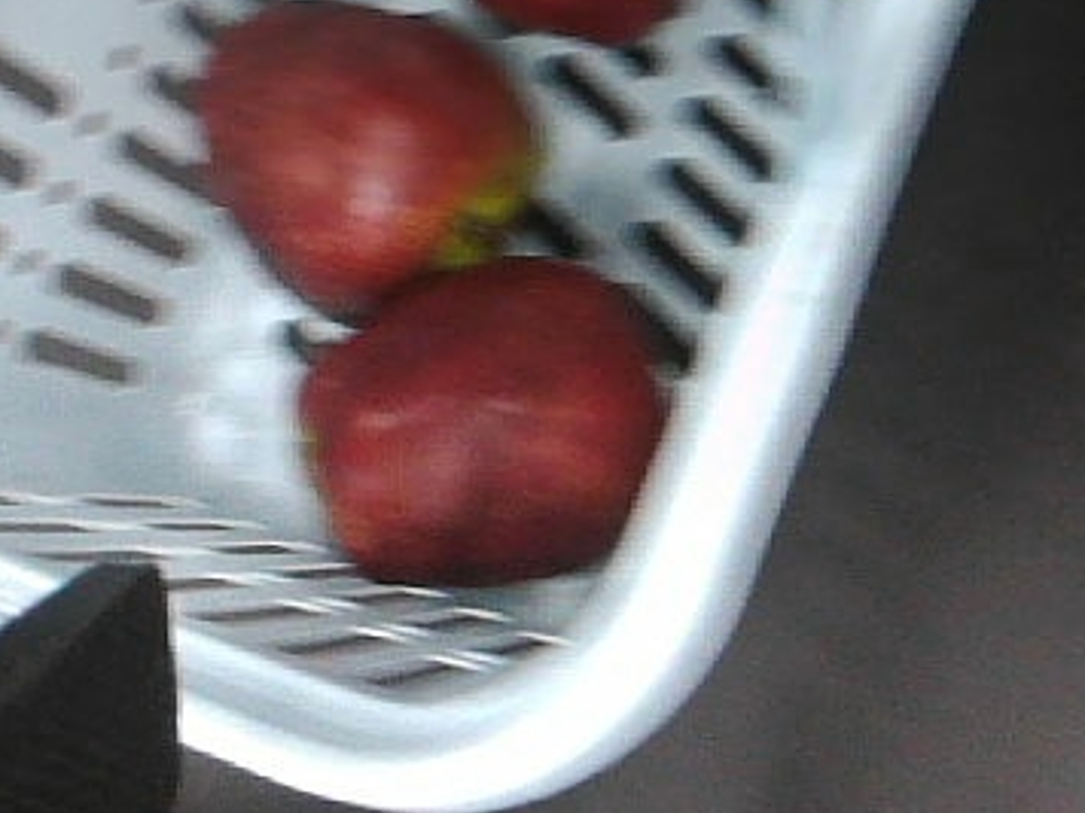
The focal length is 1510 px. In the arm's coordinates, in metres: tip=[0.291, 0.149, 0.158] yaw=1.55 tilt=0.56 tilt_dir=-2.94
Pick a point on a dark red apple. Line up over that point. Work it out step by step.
Dark red apple: pixel (483, 427)
Where the gripper would land: (842, 601)
Offset right in the image ≈ -0.071 m
Offset up in the image ≈ 0.035 m
Image right, in the arm's axes = (cos(yaw), sin(yaw)) = (cos(1.55), sin(1.55)) = (0.021, 1.000)
Image up, in the arm's axes = (-sin(yaw), cos(yaw)) = (-1.000, 0.021)
Move = offset right · image right + offset up · image up = -0.071 · (0.021, 1.000) + 0.035 · (-1.000, 0.021) = (-0.036, -0.070) m
New position = tip + move = (0.291, 0.149) + (-0.036, -0.070) = (0.255, 0.079) m
Length of the move = √((-0.036)² + (-0.070)²) = 0.079 m
Lined up already (within 0.02 m)? 0.079 ≥ 0.02, so no
